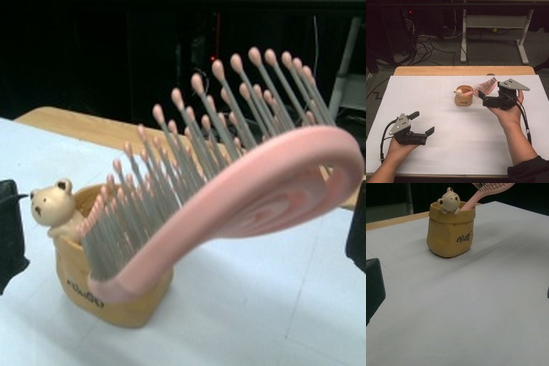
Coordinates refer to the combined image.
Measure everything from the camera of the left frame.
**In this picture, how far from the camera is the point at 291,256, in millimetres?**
279 millimetres.

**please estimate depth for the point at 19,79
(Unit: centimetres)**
131.9 centimetres.

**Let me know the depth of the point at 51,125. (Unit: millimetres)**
530 millimetres.

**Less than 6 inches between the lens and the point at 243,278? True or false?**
False.

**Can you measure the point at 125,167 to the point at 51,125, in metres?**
0.212 metres.

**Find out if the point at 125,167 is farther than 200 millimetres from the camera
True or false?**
True.

